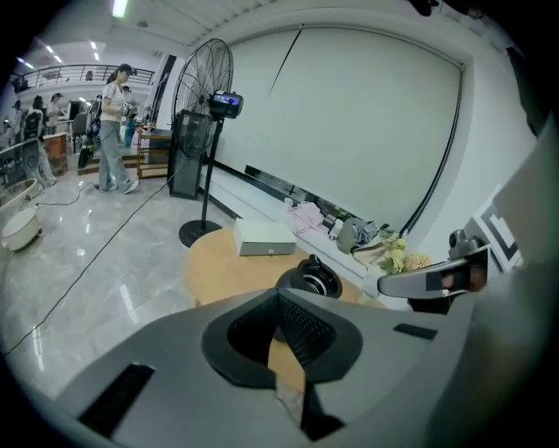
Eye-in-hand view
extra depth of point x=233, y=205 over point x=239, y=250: 98.1 cm
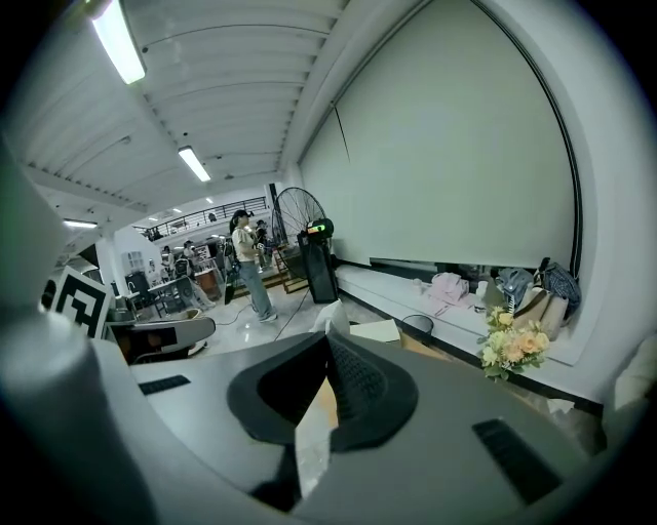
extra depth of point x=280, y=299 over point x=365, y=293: 93.5 cm
